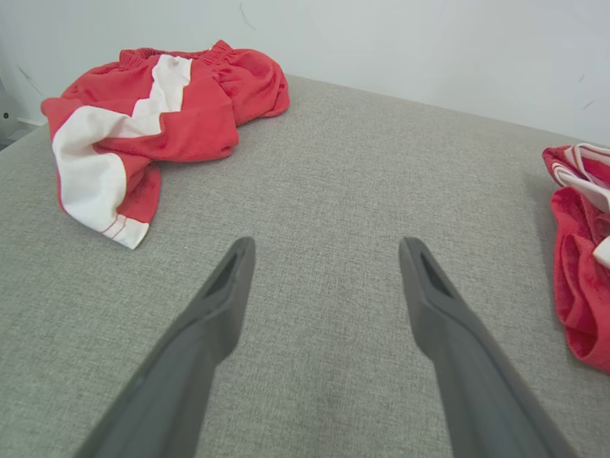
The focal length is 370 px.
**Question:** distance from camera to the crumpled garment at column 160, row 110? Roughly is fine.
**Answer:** 27cm

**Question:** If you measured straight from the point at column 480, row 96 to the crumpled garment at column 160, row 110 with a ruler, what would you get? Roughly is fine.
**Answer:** 51cm

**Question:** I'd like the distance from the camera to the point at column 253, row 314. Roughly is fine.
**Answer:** 19cm

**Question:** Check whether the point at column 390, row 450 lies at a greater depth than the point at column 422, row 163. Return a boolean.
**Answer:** false

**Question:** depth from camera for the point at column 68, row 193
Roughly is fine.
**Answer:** 20cm

